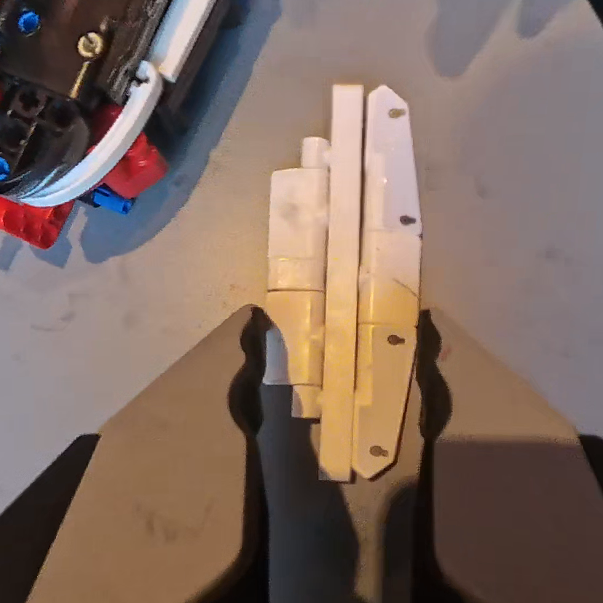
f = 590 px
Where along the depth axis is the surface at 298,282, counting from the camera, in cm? About 15.3 cm.
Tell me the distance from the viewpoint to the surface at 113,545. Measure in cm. About 7.4 cm.
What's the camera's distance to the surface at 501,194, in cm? It's about 15.7 cm away.
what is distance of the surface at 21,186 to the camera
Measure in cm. Around 13.6 cm.
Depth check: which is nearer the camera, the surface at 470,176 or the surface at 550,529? Closer: the surface at 550,529
